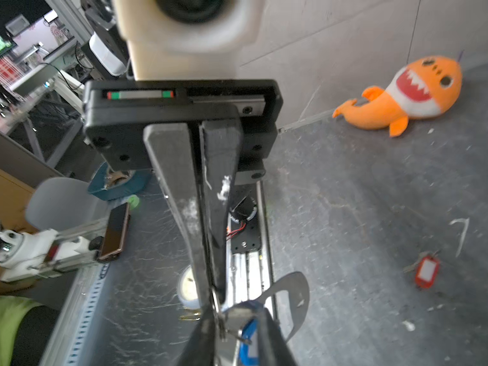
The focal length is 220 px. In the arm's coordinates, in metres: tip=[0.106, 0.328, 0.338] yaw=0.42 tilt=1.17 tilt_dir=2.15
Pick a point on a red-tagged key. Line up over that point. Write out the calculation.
Red-tagged key: pixel (428, 265)
Spot straight below the gripper: (307, 359)
Error right in the picture ≈ 0.209 m
Error up in the picture ≈ 0.107 m
Picture right, in the arm's axes = (cos(yaw), sin(yaw)) = (cos(0.42), sin(0.42)) = (0.913, 0.408)
Picture up, in the arm's axes = (-sin(yaw), cos(yaw)) = (-0.408, 0.913)
Move = error right × picture right + error up × picture up = 0.209 × (0.913, 0.408) + 0.107 × (-0.408, 0.913) = (0.147, 0.183) m
Target = tip + move = (0.106, 0.328) + (0.147, 0.183) = (0.253, 0.511) m
Distance to move = √(0.147² + 0.183²) = 0.235 m
Lined up before the move (within 0.02 m)? 0.235 ≥ 0.02, so no
